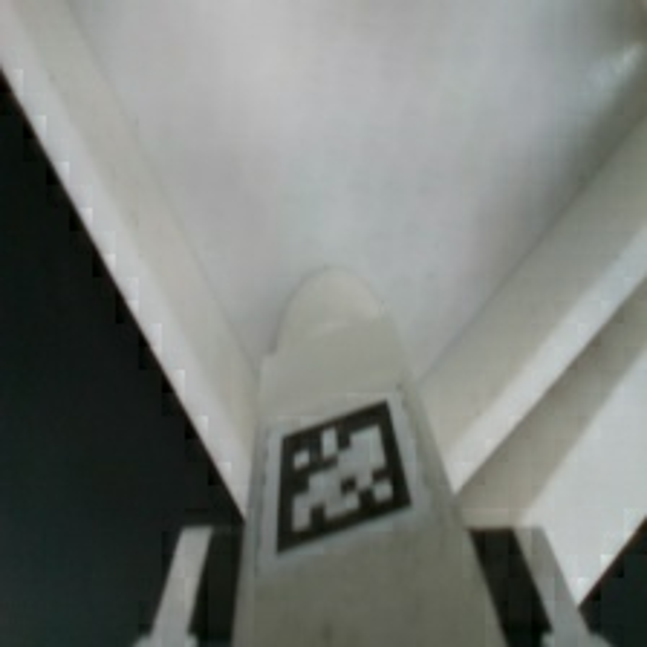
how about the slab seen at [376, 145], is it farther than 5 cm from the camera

yes

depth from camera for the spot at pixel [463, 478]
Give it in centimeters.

11.1 cm

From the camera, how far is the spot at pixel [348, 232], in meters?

0.132 m

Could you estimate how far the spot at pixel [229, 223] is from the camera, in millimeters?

132 mm

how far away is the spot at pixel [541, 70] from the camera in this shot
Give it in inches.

5.0 in

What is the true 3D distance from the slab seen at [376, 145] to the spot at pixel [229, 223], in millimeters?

44 mm

